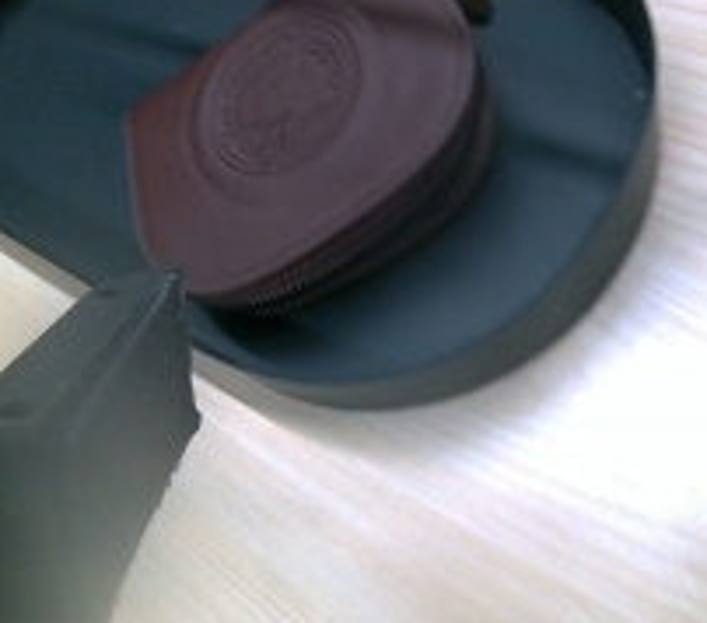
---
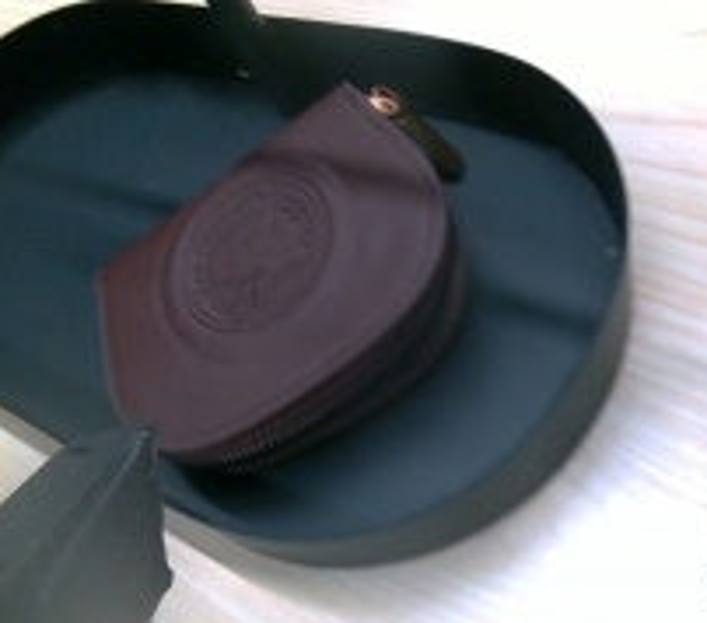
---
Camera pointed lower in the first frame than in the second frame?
yes
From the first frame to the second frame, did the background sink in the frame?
yes
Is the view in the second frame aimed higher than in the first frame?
yes
